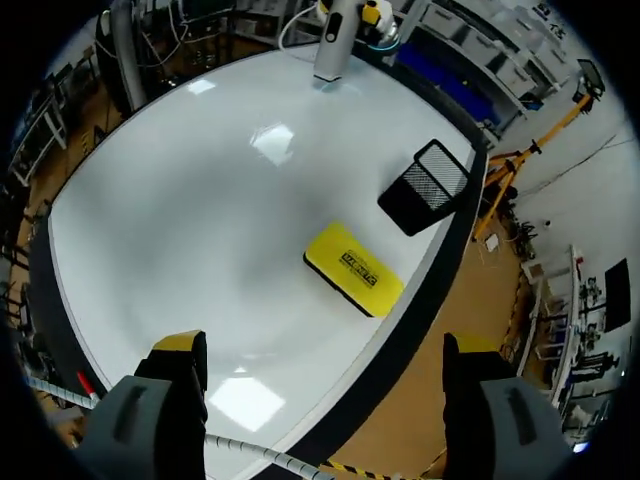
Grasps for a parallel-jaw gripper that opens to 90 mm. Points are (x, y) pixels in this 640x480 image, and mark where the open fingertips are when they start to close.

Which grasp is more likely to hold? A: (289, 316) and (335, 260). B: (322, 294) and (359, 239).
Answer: B

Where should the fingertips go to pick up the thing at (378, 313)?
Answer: [[322, 298], [370, 247]]

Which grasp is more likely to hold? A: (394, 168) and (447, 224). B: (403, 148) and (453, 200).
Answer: A

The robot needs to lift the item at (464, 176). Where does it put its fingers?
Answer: [[406, 158], [455, 214]]

